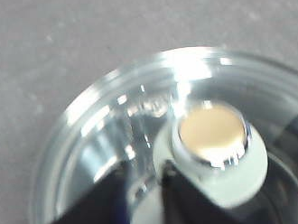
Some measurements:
Q1. In this picture, how far from the camera is the lid at (119, 116)? Roughly is fine. Spell it out.
A1. thirty-four centimetres

Q2. Let me know the depth of point (250, 9). Roughly is fine. Spell it out.
A2. fifty-eight centimetres

Q3. Is point (121, 191) nearer the camera than point (179, 140) is?
A3. yep

Q4. Estimate depth: point (106, 110). Roughly is fine. Spell it out.
A4. thirty-three centimetres

